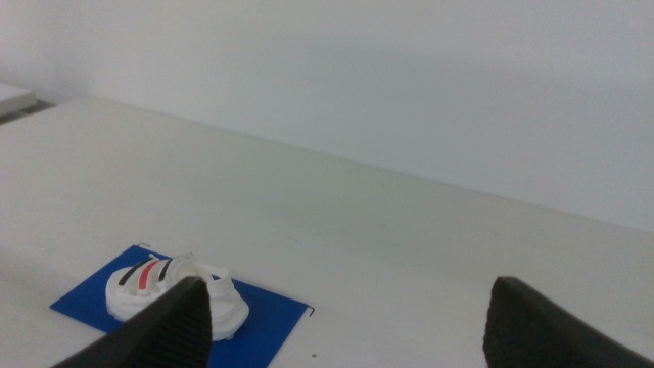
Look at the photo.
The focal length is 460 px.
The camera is 305 mm above the table.
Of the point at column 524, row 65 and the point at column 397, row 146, the point at column 524, row 65 is higher.
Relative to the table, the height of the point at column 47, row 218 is 0 mm.
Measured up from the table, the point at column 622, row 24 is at 225 mm.
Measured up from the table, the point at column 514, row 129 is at 89 mm.
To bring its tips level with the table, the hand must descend 220 mm.
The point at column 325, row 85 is 99 mm above the table.
